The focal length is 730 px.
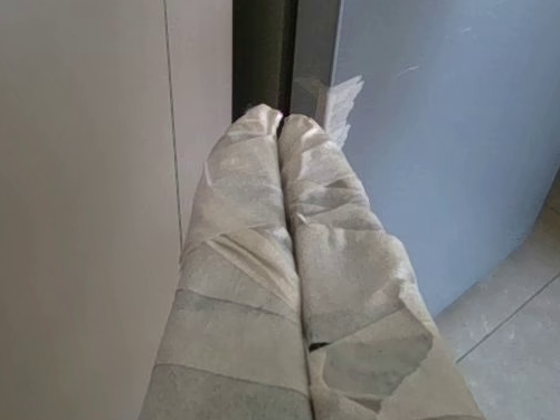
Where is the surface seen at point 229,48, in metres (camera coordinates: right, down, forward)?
(-0.045, -0.139, 0.618)

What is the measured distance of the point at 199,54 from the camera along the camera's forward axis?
0.596 meters

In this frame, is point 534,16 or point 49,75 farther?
point 534,16

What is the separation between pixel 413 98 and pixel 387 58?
0.086m

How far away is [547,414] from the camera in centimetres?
117.0

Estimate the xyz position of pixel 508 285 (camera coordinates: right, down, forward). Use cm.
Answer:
(39.2, 12.9, 132.5)

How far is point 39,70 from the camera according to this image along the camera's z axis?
1.579 feet

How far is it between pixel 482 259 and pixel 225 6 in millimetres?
761

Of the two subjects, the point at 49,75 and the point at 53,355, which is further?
the point at 53,355

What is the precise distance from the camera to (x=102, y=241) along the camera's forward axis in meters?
0.641

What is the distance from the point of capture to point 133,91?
1.842 feet

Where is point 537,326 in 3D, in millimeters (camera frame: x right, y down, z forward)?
(423, 193, 1275)

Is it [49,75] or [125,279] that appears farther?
[125,279]

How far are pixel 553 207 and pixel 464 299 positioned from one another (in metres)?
0.306

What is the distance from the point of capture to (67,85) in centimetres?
50.8

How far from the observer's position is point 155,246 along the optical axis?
70.7cm

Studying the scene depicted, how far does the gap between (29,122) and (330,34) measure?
23.9 centimetres

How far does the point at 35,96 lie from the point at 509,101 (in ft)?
1.964

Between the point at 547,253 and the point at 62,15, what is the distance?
1.121 meters

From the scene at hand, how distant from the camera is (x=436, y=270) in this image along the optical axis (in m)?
1.077

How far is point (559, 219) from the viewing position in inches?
56.34
